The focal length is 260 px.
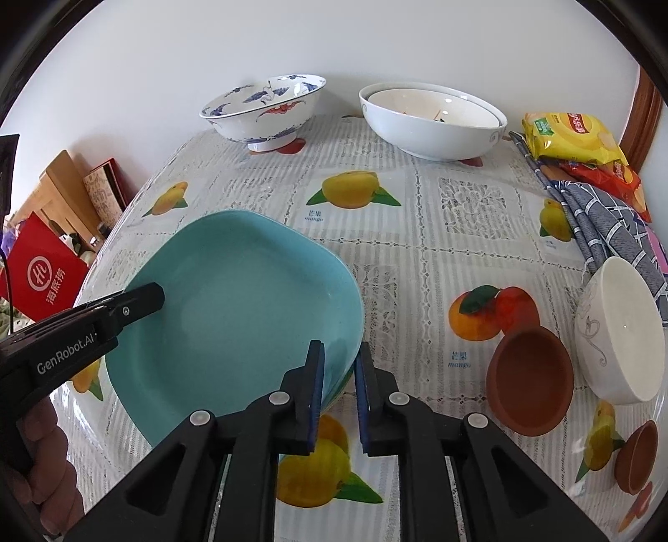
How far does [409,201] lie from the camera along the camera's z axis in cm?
23.5

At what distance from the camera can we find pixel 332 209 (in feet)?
0.770

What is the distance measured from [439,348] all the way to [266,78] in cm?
47.9

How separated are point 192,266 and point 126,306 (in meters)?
0.058

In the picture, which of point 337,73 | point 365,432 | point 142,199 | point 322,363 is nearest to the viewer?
point 365,432

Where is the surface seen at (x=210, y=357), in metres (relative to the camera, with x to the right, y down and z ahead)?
(-0.081, 0.046, 0.142)

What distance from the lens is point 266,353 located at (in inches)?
5.62

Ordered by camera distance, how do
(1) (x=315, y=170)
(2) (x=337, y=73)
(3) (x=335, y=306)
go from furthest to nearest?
(2) (x=337, y=73)
(1) (x=315, y=170)
(3) (x=335, y=306)

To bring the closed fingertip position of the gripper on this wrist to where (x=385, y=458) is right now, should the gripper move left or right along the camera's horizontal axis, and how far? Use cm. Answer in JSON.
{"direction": "right", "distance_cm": 2.6}

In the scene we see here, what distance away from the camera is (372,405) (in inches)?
2.95

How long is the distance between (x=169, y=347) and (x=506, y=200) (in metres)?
0.344

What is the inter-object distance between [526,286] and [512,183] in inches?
6.40

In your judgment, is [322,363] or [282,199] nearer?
[322,363]

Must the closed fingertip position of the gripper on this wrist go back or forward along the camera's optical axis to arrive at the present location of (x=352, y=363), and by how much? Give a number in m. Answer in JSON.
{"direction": "back", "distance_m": 0.021}

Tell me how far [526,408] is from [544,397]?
0.016m

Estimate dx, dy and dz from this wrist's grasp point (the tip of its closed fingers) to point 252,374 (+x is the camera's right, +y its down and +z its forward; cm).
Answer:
(-5.2, 1.6, 0.8)

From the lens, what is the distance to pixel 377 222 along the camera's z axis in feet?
0.736

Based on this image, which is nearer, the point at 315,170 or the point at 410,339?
the point at 410,339

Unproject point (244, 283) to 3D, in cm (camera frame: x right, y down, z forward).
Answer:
(-6.3, -0.1, 16.0)

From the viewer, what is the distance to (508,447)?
0.162ft

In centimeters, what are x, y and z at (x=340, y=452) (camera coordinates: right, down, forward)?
(0.1, 10.1, 13.1)

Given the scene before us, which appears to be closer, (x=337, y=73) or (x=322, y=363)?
(x=322, y=363)

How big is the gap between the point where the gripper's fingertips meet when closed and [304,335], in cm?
2.7

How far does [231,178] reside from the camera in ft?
0.934

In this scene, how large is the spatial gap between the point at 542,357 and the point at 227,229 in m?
0.230

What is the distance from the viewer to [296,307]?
0.152m

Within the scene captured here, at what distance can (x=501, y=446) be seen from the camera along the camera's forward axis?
0.050m
